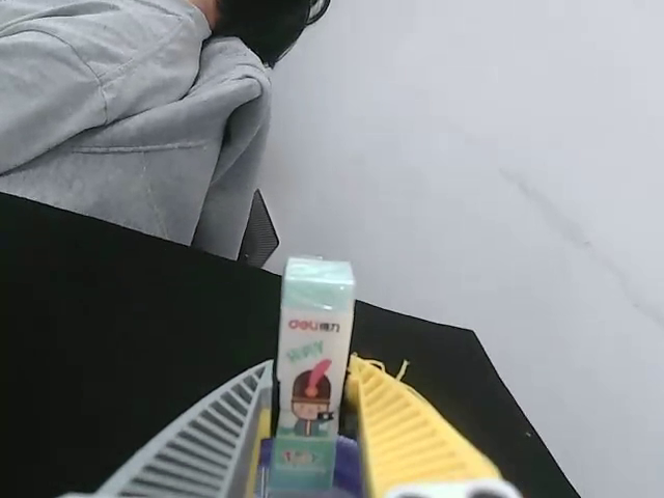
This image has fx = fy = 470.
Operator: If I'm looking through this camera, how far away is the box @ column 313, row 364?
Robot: 11.7 centimetres
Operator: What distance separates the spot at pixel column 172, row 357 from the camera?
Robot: 33.8 centimetres
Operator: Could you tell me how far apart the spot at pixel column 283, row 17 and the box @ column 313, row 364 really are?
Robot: 56.8 centimetres
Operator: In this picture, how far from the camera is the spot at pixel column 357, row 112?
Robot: 100.4 centimetres
